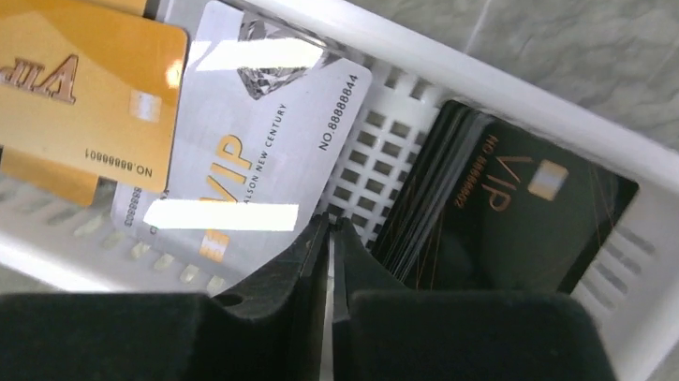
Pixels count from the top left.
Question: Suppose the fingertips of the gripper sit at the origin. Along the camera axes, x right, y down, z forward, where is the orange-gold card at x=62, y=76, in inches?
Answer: -3.4, -2.0, -0.7

